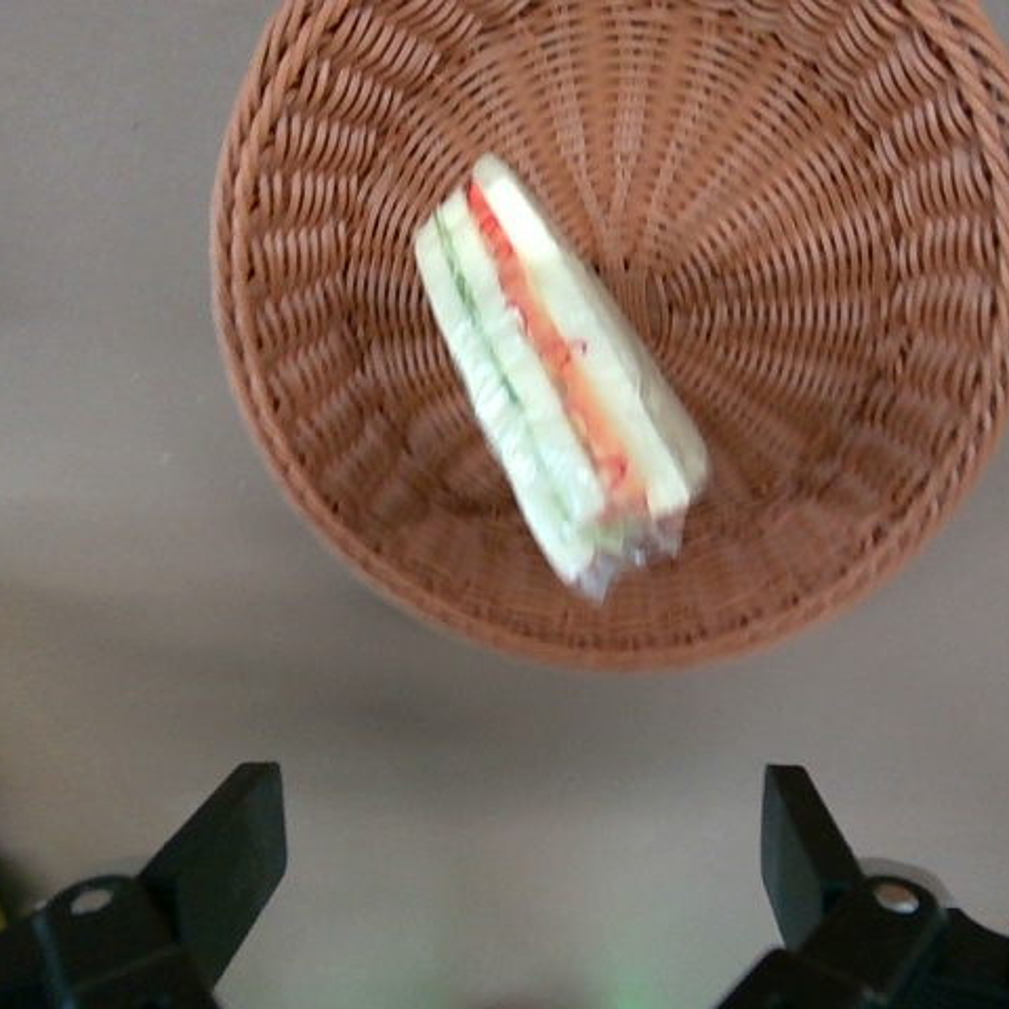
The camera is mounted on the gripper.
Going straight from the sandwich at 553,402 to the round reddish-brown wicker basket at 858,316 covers 14.5 cm.
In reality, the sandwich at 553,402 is 5.7 cm wide.
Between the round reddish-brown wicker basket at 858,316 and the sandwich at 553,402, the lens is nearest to the sandwich.
